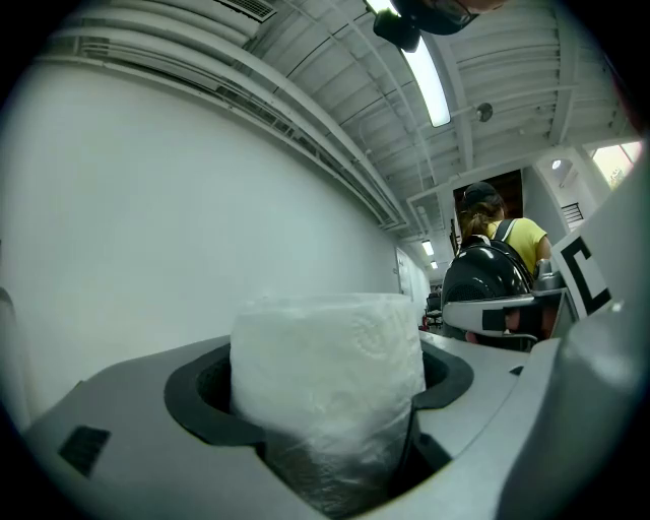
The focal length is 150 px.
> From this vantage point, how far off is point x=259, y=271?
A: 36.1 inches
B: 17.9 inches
A
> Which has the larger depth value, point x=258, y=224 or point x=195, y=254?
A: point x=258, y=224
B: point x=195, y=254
A
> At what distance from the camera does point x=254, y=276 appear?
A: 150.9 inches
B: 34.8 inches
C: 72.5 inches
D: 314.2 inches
B
